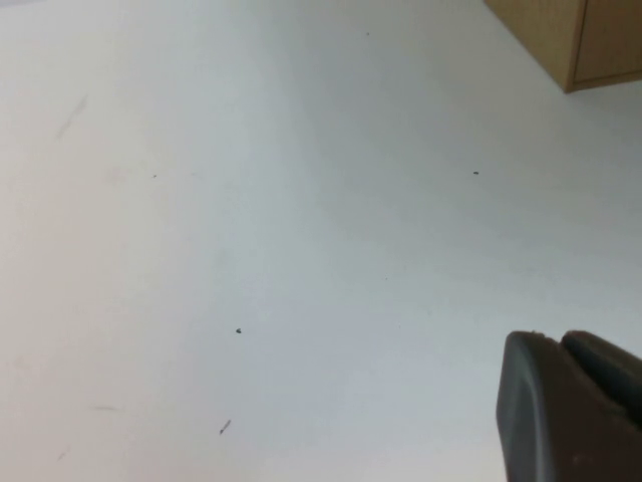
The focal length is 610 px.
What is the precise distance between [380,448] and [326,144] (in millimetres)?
181

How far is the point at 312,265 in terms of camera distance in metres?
0.265

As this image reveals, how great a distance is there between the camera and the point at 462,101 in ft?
1.131

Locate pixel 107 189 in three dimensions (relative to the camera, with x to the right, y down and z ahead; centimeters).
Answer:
(-11.4, -3.0, 32.4)

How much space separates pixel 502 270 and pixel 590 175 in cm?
7.6

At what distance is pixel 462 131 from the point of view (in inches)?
12.79

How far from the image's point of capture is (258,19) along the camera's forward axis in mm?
463

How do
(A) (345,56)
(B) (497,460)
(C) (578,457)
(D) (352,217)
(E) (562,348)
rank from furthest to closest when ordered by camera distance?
(A) (345,56), (D) (352,217), (B) (497,460), (E) (562,348), (C) (578,457)

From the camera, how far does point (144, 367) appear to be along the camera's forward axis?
236 millimetres

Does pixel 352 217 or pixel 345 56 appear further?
pixel 345 56

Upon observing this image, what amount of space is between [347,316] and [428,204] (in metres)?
0.076

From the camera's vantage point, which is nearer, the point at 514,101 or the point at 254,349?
the point at 254,349

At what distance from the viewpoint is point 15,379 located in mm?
241

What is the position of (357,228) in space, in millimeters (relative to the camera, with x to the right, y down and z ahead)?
(16, -8, 280)

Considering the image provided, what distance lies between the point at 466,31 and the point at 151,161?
0.727 ft

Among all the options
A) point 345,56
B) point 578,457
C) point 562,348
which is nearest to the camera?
point 578,457

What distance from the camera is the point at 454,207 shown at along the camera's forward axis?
0.926 ft

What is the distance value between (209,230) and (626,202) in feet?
0.618

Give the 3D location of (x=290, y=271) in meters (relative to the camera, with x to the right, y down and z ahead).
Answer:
(-0.014, 0.011, 0.264)

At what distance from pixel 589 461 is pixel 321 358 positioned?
0.159 m

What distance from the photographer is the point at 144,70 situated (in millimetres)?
421

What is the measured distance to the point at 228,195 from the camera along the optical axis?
309 millimetres

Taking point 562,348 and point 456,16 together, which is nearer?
point 562,348
